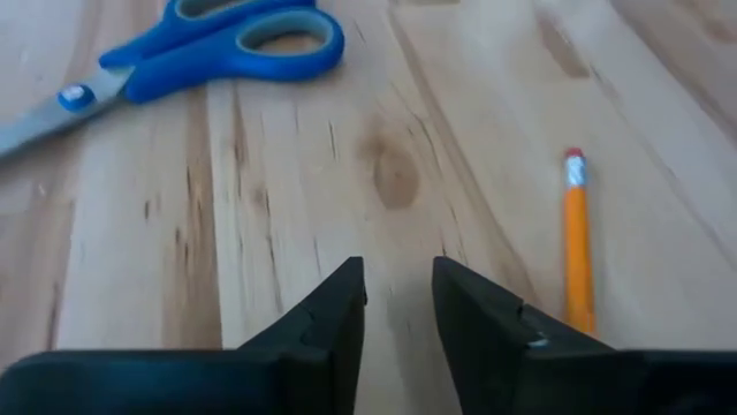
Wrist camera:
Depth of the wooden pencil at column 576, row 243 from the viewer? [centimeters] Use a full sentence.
The wooden pencil at column 576, row 243 has a depth from the camera of 13.1 centimeters.

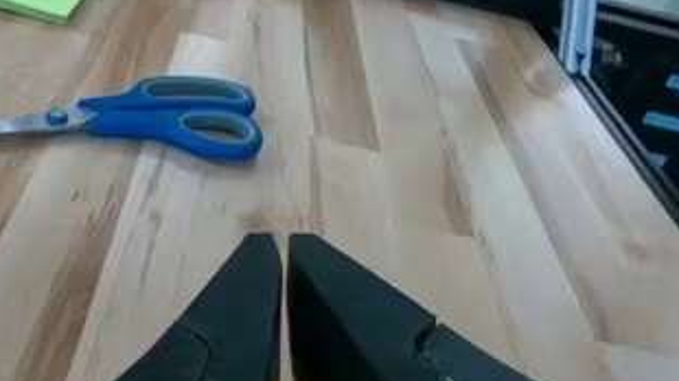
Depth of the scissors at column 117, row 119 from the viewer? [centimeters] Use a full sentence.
The scissors at column 117, row 119 has a depth from the camera of 35.1 centimeters.

